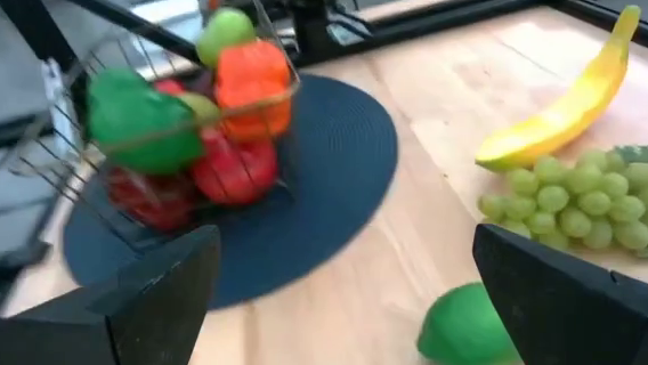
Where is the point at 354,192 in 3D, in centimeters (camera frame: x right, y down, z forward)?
(2.8, 0.9, 34.7)

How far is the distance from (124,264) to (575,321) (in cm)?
34.9

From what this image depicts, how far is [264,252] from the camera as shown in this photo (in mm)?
313

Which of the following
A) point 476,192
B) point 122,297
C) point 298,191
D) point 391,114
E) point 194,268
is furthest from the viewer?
point 391,114

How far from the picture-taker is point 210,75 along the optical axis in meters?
0.439

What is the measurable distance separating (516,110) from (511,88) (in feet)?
0.142

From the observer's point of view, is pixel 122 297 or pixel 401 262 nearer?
pixel 122 297

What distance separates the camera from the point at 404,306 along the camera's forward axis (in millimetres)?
260

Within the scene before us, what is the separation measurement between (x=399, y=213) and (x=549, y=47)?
13.28 inches

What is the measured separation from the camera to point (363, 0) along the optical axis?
297.7 cm

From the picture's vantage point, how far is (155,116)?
274mm

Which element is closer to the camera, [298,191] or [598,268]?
[598,268]

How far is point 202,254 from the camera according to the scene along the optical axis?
9.1cm

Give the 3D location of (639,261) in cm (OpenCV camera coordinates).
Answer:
(21.3, 5.3, 25.5)

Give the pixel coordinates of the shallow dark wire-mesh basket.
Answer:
[88,104]

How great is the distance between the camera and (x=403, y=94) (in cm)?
45.6

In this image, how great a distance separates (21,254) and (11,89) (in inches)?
128.87

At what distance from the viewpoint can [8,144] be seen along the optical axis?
1.787ft
